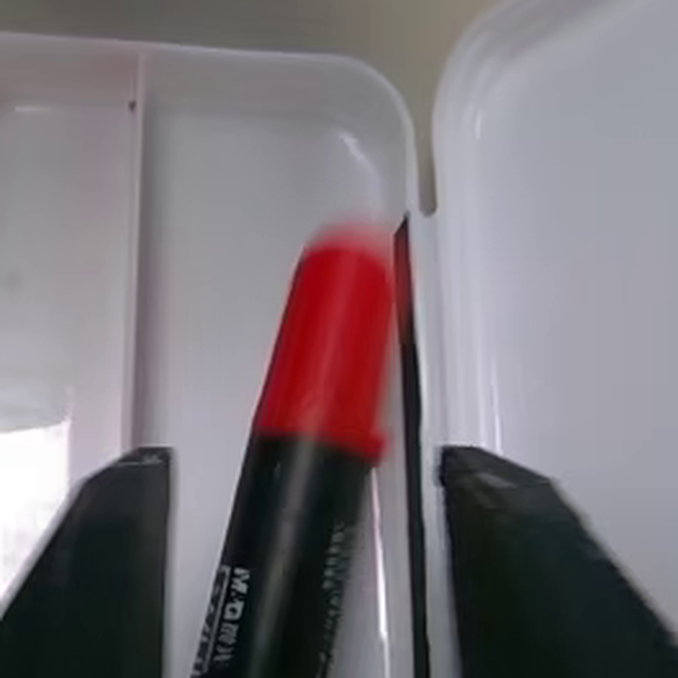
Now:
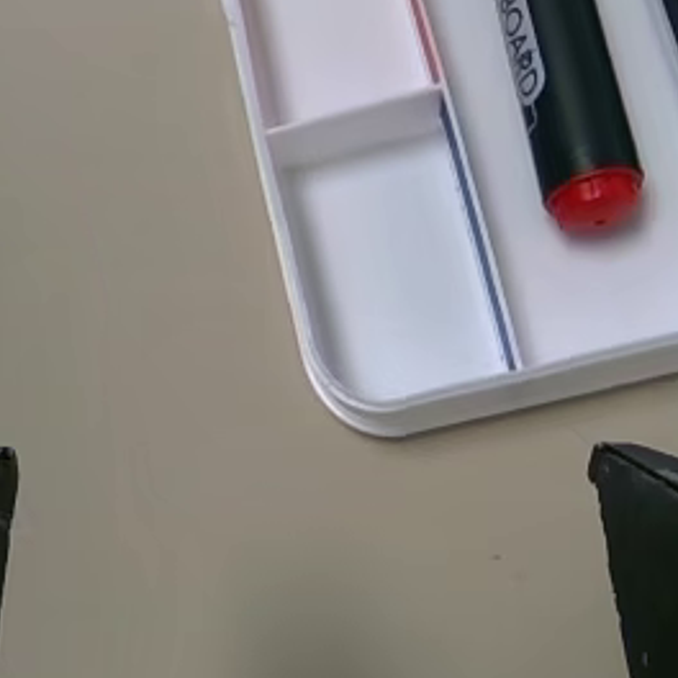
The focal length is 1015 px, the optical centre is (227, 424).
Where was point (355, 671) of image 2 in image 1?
out of view
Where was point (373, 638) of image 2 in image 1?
out of view
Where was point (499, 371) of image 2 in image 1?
out of view
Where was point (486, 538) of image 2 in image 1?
out of view
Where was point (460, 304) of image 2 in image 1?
out of view
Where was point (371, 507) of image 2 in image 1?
out of view
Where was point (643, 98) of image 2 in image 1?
out of view
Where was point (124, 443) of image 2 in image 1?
out of view
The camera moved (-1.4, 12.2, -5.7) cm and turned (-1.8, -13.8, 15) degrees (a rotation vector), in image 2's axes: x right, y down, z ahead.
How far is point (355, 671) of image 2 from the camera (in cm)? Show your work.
In image 1: out of view, so can't triangulate
Depth ≈ 18.8 cm
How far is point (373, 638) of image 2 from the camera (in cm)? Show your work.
In image 1: out of view, so can't triangulate
Depth ≈ 18.9 cm
